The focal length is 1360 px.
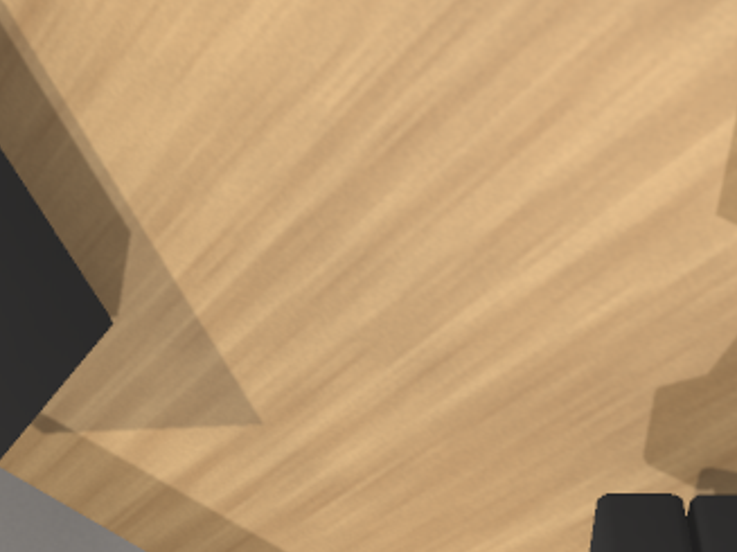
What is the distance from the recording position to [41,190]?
0.158m

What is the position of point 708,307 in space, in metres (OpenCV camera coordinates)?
(0.032, 0.003, 0.128)

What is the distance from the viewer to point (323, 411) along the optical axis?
0.162 meters

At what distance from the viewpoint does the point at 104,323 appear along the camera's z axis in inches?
6.54

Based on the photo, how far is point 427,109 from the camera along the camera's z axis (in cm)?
12.6

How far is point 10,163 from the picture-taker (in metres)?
0.157

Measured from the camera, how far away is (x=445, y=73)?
12.3 centimetres

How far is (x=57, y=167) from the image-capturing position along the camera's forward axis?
154 mm

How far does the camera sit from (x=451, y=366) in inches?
5.82

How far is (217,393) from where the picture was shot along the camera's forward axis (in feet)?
0.554
